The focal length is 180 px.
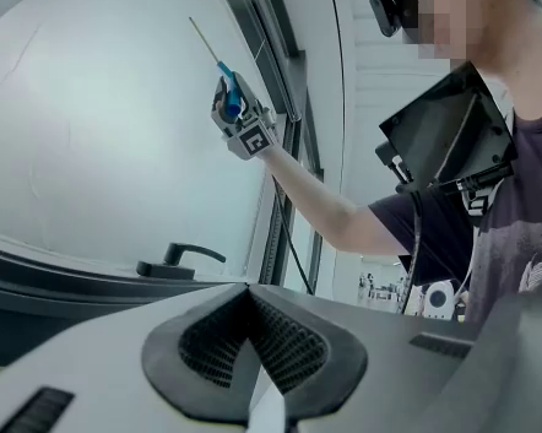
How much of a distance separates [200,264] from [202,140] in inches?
11.00

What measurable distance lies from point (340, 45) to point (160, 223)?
162.9 cm

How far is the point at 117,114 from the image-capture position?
182 mm

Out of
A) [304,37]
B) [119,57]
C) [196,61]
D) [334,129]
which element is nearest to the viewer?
[119,57]

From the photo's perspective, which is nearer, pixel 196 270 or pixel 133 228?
pixel 133 228

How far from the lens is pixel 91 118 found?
0.15m

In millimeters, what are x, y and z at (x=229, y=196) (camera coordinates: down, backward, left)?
(-54, -500, 113)

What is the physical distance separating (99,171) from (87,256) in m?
0.11

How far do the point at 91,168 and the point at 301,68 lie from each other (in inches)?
51.17

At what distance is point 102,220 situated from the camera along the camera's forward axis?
0.607ft

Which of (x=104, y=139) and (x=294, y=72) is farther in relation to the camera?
(x=294, y=72)

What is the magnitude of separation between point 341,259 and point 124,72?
3.26m

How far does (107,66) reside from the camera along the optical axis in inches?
5.76

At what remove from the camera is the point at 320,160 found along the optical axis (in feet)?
7.88

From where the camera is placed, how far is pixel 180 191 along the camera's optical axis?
1.069 ft

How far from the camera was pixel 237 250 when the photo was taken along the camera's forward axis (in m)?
0.56

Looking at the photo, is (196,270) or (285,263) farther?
(285,263)

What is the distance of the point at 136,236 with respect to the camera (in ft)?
0.78

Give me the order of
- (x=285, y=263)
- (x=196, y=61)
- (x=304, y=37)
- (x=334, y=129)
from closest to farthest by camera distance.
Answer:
1. (x=196, y=61)
2. (x=285, y=263)
3. (x=304, y=37)
4. (x=334, y=129)

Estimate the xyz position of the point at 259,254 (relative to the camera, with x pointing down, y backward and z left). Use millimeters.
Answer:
(135, -651, 40)

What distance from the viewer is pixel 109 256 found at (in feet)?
0.65

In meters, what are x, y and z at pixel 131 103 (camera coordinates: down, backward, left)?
(-0.167, -0.199, 0.205)

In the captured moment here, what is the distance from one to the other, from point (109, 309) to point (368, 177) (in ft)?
10.63
